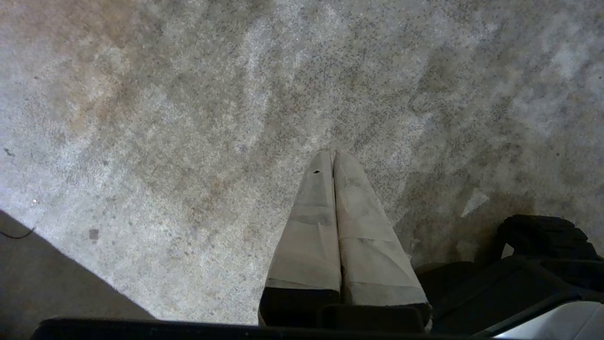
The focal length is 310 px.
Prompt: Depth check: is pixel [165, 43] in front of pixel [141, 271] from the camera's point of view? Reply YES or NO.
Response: YES

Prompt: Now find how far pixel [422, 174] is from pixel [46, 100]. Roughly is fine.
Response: 0.62 meters

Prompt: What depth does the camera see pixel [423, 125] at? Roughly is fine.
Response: 0.48 meters

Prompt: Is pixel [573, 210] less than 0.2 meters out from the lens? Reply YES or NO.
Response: NO

